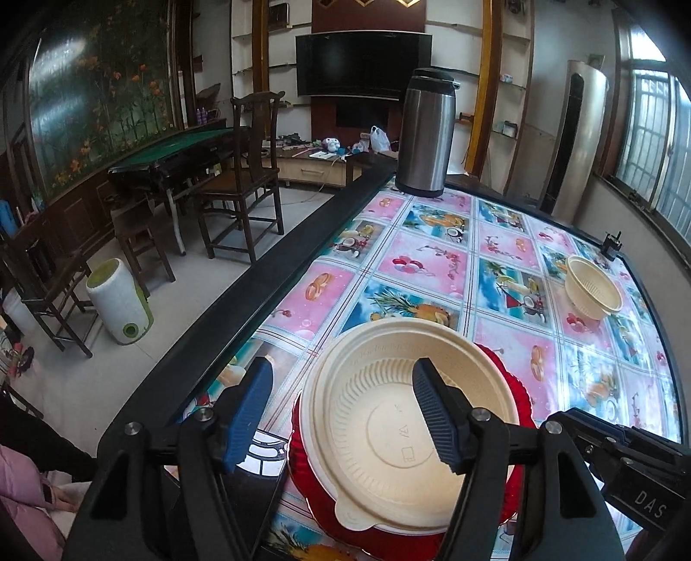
| farther one between the cream bowl seen at <401, 431> and point <146, 323> | point <146, 323> |
| the steel thermos distance to camera (cm) | 49 |
| depth of point <386, 216> (cm) | 48 |
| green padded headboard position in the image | Not visible |
| the white bin range from camera (cm) | 96 |
| the table seen at <432, 263> depth (from camera) (cm) | 39 |
